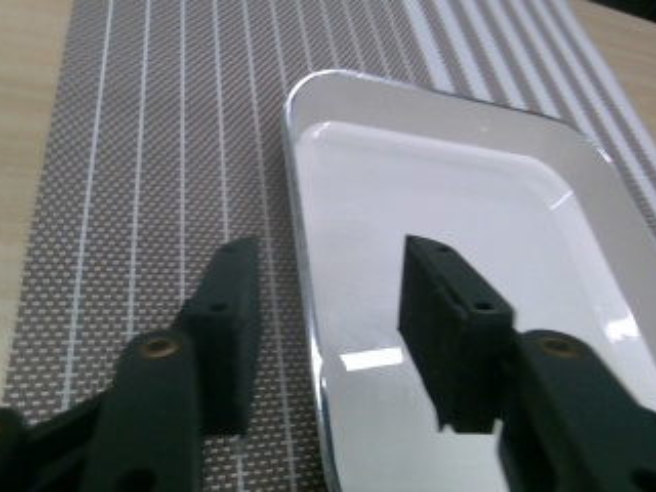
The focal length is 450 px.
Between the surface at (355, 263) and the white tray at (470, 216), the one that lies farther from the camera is the white tray at (470, 216).
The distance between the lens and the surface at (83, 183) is 119 millimetres.
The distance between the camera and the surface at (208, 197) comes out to 133 millimetres.
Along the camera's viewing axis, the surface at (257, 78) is 166 millimetres out.
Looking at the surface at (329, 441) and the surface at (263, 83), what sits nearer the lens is the surface at (329, 441).
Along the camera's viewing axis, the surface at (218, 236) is 128 millimetres out.
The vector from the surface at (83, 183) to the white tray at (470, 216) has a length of 136 millimetres.
